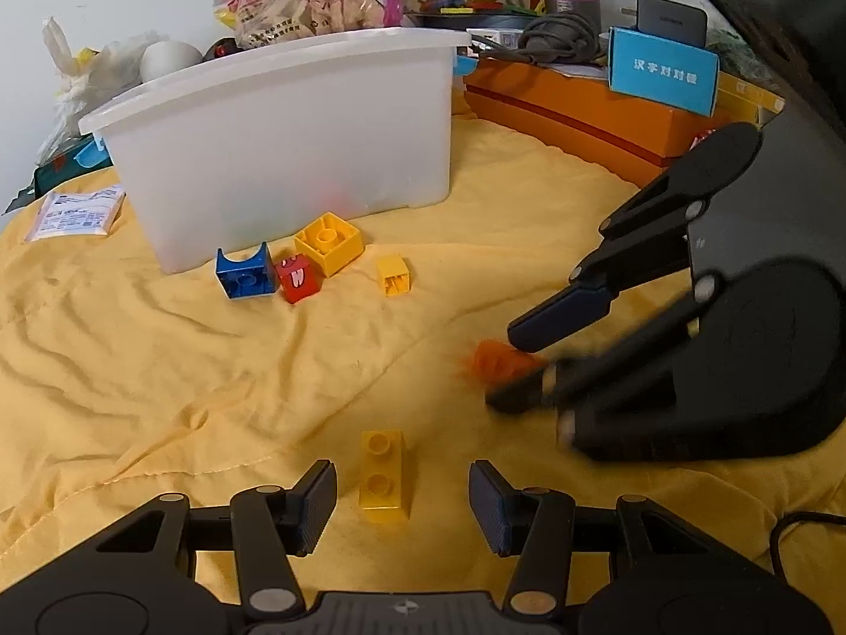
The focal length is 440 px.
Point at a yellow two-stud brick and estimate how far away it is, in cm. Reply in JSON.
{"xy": [382, 477], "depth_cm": 16.9}
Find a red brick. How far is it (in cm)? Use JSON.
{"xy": [298, 279], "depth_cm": 26.5}
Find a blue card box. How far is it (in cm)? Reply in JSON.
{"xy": [663, 78], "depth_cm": 27.6}
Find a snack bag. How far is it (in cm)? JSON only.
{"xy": [296, 10], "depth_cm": 46.0}
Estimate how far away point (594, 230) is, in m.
0.30
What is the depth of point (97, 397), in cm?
22.0
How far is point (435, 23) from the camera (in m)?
0.51
